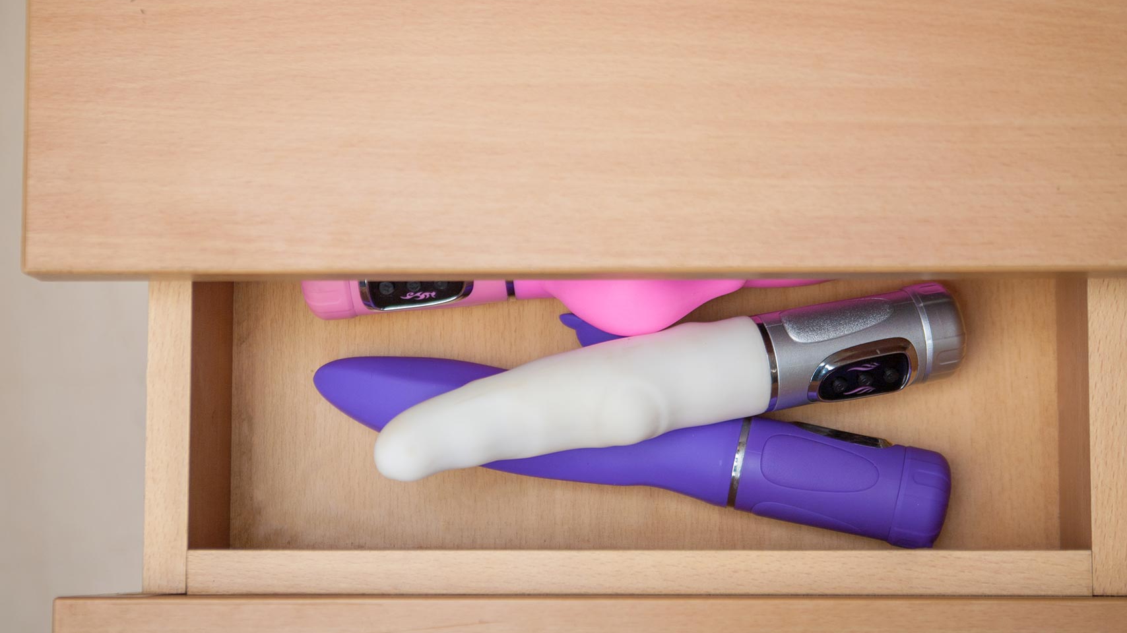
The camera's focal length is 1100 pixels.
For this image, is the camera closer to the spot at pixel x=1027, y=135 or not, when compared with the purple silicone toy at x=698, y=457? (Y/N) Y
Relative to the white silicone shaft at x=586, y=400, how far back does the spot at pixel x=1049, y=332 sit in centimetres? 6 centimetres, approximately.
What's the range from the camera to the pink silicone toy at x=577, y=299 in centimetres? Roughly 38 centimetres.
